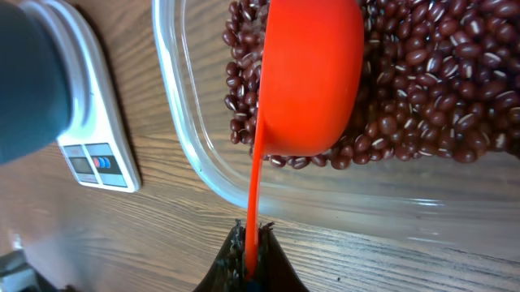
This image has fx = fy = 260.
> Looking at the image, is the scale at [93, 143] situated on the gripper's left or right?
left
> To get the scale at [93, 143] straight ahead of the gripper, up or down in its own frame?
down
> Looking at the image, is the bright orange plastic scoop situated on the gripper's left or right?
right
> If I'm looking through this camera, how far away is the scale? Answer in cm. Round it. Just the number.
30
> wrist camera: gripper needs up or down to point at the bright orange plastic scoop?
up
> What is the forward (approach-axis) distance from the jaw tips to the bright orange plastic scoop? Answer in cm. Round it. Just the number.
2
